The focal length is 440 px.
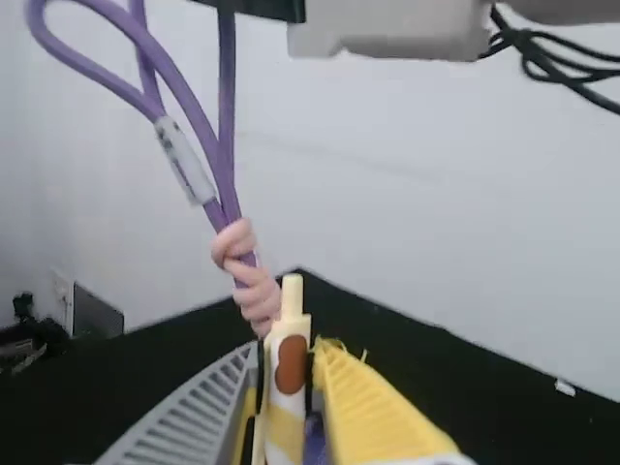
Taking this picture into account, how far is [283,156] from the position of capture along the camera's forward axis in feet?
2.822

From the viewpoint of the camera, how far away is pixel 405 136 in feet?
2.212

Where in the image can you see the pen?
(288,359)

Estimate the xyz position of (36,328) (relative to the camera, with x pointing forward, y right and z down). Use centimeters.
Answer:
(171.0, -101.9, 39.0)

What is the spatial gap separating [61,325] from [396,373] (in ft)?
5.403

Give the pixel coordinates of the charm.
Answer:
(247,276)

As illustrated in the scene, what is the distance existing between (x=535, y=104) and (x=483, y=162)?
0.090m

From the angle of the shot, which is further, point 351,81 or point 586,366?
point 351,81

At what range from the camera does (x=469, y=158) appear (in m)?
0.601

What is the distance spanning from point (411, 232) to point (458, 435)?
31.6cm

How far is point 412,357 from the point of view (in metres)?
0.518

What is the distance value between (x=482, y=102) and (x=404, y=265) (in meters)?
0.256

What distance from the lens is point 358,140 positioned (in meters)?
0.739

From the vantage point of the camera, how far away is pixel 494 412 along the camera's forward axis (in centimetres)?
44.6

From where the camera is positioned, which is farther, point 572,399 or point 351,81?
point 351,81

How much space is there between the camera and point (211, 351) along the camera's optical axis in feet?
1.636

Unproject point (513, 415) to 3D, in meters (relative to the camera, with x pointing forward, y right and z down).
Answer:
(0.444, 0.215, 0.188)

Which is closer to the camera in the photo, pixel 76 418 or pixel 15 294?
pixel 76 418

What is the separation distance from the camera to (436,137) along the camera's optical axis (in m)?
0.636
